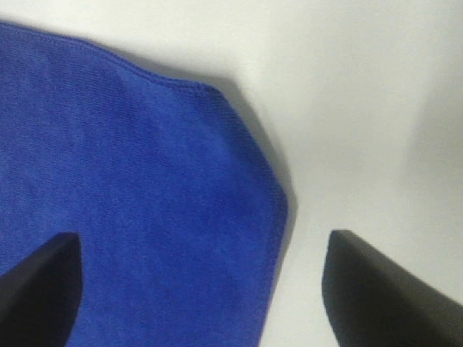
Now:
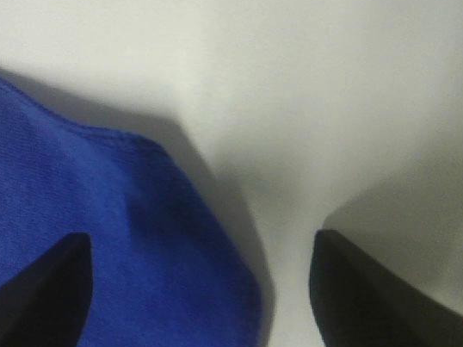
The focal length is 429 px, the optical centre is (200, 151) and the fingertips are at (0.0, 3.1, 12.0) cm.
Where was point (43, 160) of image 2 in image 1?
[129, 111]
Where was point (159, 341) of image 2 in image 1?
[209, 243]
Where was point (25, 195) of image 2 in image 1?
[112, 139]
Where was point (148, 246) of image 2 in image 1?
[206, 171]
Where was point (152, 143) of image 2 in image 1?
[219, 91]
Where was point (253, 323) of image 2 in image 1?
[281, 220]
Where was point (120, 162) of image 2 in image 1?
[196, 104]
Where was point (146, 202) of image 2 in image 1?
[209, 136]
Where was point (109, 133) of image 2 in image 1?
[190, 83]
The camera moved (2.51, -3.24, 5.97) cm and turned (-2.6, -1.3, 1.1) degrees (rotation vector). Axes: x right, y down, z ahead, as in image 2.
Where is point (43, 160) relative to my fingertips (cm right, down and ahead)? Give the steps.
In image 1: (129, 111)
Lens distortion: small
Corrected for the turn = (129, 111) rotated by (2.6, 1.3, -1.1) degrees = (138, 93)
Parallax in x = 138 - 43 = 95 px
Pixels from centre = 138 - 200 = -62 px
Depth = (focal length · move right - pixels from centre · move ahead) / parallax = (429 · 2.51 - (-62) · 5.97) / 95 = (1076.79 - (-370.14)) / 95 = 1446.93 / 95 = 15.2 cm
Right of the camera = (x - centre x) · depth / focal length = (43 - 200) · 15.2 / 429 = -5.6 cm
Down from the camera = (y - centre y) · depth / focal length = (160 - 151) · 15.2 / 429 = 0.3 cm
Offset = (right, down, depth) - fingertips = (-5.6, 0.3, 15.2) - (0.0, 3.1, 12.0) = (-5.6, -2.8, 3.2) cm
If I closed now, would that point be between the fingertips? no
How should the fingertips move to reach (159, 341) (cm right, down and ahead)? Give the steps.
In image 1: (209, 243)
Lens distortion: small
Corrected for the turn = (209, 243) rotated by (2.6, 1.3, -1.1) degrees = (220, 223)
Parallax in y = 223 - 341 = -118 px
Pixels from centre = 223 - 151 = 72 px
Depth = (focal length · move down - pixels from centre · move ahead) / parallax = (429 · (-3.24) - 72 · 5.97) / (-118) = (-1389.96 - 429.84) / (-118) = -1819.8 / (-118) = 15.4 cm
Right of the camera = (x - centre x) · depth / focal length = (159 - 200) · 15.4 / 429 = -1.5 cm
Down from the camera = (y - centre y) · depth / focal length = (341 - 151) · 15.4 / 429 = 6.8 cm
Offset = (right, down, depth) - fingertips = (-1.5, 6.8, 15.4) - (0.0, 3.1, 12.0) = (-1.5, 3.7, 3.4) cm
If I closed now, would that point be between the fingertips? no
